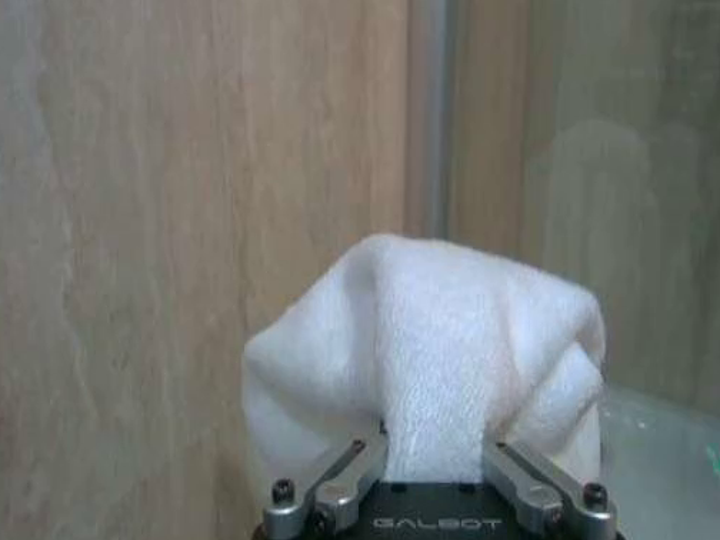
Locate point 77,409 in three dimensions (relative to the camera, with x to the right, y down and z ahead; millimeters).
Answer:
(-150, 56, 260)

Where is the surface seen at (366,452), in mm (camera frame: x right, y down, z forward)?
(2, 46, 156)

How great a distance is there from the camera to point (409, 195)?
50.7 centimetres

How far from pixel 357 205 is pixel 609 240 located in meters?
0.314

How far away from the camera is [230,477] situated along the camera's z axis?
359 millimetres

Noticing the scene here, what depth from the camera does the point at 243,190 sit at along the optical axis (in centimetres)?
33.4

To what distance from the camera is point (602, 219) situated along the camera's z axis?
0.550 metres

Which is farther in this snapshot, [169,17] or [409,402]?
[169,17]

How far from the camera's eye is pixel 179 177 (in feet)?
0.954

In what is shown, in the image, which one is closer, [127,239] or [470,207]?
[127,239]

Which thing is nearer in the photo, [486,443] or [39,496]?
[486,443]

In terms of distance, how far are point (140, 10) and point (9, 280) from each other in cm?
12.1

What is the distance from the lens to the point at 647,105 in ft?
1.497

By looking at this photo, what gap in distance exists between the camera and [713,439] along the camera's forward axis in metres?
0.418

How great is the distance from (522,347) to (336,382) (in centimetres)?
7.9

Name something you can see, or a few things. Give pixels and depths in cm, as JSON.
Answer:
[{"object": "towel", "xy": [422, 349], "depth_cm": 16.9}]

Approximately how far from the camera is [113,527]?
0.285m

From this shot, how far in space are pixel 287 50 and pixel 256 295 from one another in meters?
0.138
